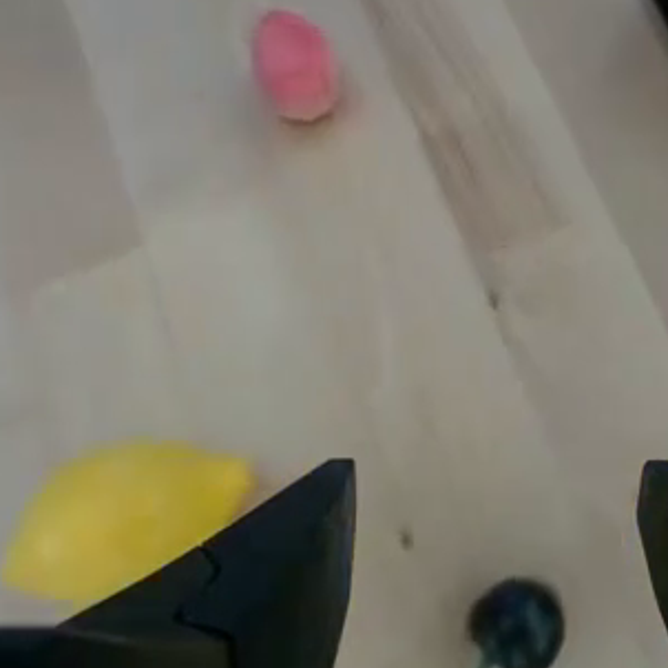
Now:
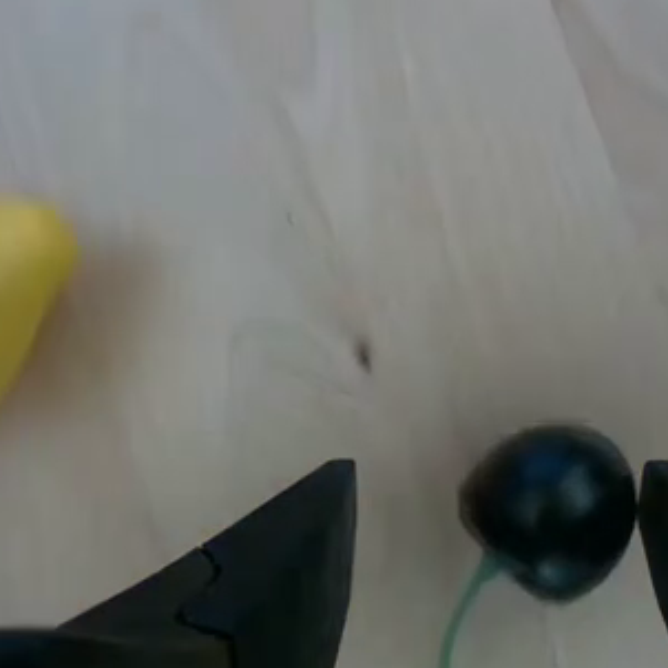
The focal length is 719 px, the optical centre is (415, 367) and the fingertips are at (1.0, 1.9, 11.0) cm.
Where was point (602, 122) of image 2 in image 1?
[532, 400]
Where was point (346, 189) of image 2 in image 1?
[395, 442]
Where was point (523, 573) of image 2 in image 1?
[503, 662]
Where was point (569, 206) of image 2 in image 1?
[516, 448]
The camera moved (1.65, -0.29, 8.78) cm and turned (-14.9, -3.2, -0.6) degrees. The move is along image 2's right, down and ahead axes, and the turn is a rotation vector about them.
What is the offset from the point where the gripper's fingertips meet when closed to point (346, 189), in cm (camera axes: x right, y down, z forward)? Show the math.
In image 1: (395, 442)
Lens distortion: small
Corrected for the turn = (395, 442) rotated by (14.9, 3.2, 0.6) degrees = (436, 254)
Parallax in x = 436 - 346 = 90 px
Pixels from centre = 436 - 415 = 21 px
Depth = (focal length * move right - pixels from centre * move ahead) / parallax = (719 * 1.65 - 21 * 8.78) / 90 = (1186.35 - 184.38) / 90 = 1001.97 / 90 = 11.1 cm
Right of the camera = (x - centre x) * depth / focal length = (346 - 415) * 11.1 / 719 = -1.1 cm
Down from the camera = (y - centre y) * depth / focal length = (189 - 367) * 11.1 / 719 = -2.7 cm
Offset = (right, down, depth) - fingertips = (-1.1, -2.7, 11.1) - (1.0, 1.9, 11.0) = (-2.1, -4.6, 0.1) cm
Would closing now pinch that exact spot? no
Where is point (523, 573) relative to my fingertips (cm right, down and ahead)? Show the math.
In image 1: (503, 662)
Lens distortion: small
Corrected for the turn = (503, 662) rotated by (14.9, 3.2, 0.6) degrees = (535, 463)
Parallax in y = 463 - 573 = -110 px
Pixels from centre = 463 - 367 = 96 px
Depth = (focal length * move down - pixels from centre * move ahead) / parallax = (719 * (-0.29) - 96 * 8.78) / (-110) = (-208.51 - 842.88) / (-110) = -1051.39 / (-110) = 9.6 cm
Right of the camera = (x - centre x) * depth / focal length = (523 - 415) * 9.6 / 719 = 1.4 cm
Down from the camera = (y - centre y) * depth / focal length = (573 - 367) * 9.6 / 719 = 2.8 cm
Offset = (right, down, depth) - fingertips = (1.4, 2.8, 9.6) - (1.0, 1.9, 11.0) = (0.4, 0.9, -1.4) cm
Would closing now pinch that exact spot? yes
